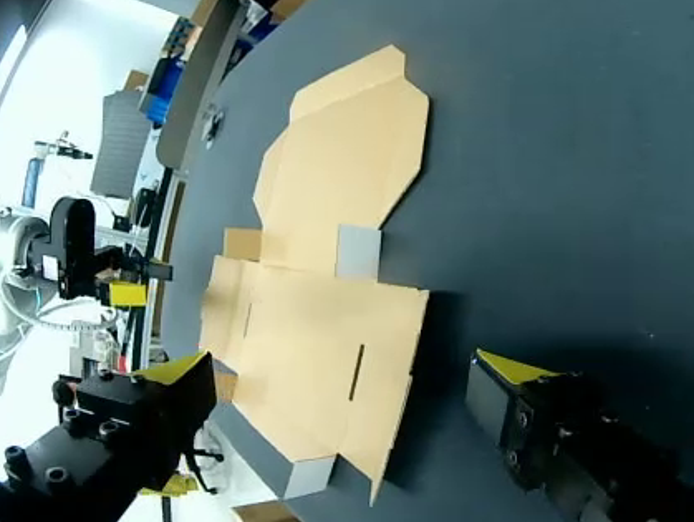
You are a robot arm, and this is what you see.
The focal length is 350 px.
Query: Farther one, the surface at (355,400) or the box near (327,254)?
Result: the box near (327,254)
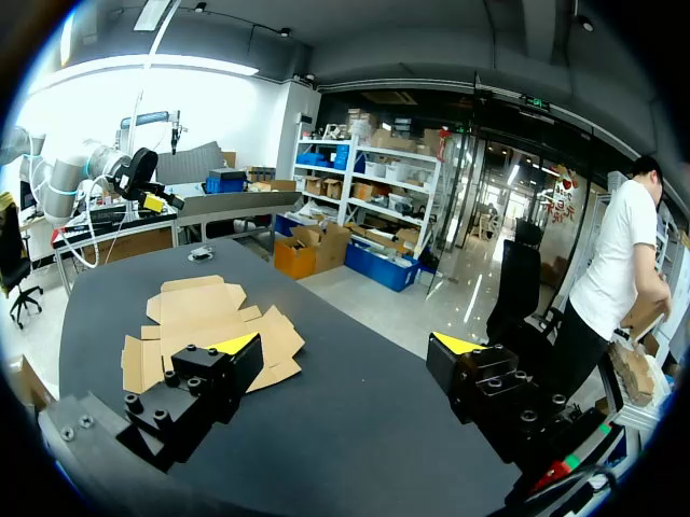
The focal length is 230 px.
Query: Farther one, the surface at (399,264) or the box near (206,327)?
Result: the surface at (399,264)
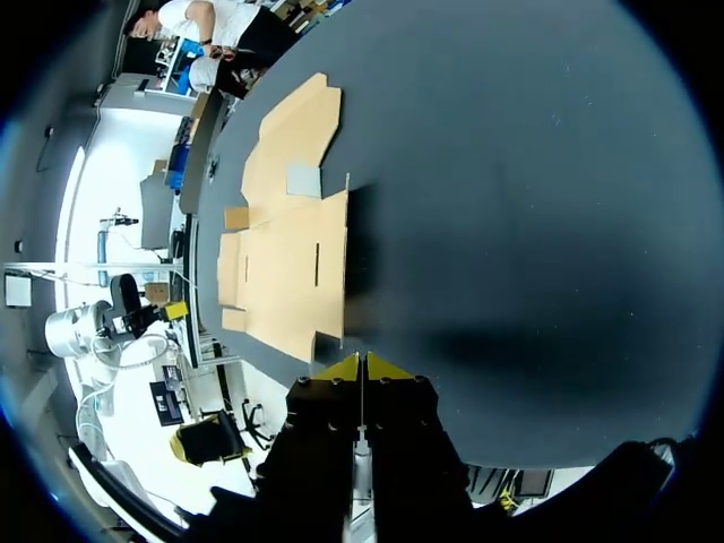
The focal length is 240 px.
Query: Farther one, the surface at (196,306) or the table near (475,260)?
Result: the surface at (196,306)
